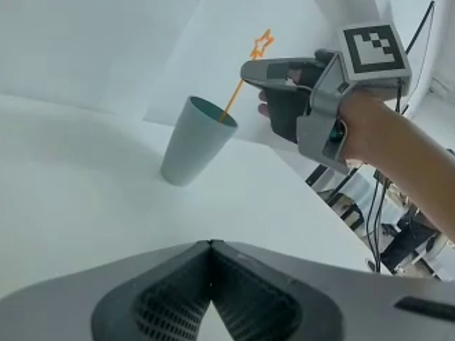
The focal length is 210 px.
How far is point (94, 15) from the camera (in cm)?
26.6
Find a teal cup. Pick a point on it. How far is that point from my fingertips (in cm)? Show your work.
Where the fingertips would meet: at (216, 240), depth ≈ 11.0 cm
Teal cup: at (197, 141), depth ≈ 27.2 cm
Ahead = object depth − fingertip depth = 27.2 − 11.0 = 16.2 cm
Right of the fingertips ≈ -1.5 cm
Down from the fingertips ≈ -5.7 cm
Straight-line distance = √(ahead² + right² + down²) = √(16.2² + (-1.5)² + (-5.7)²) = 17.2 cm
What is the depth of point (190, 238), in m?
0.24
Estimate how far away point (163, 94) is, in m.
0.60
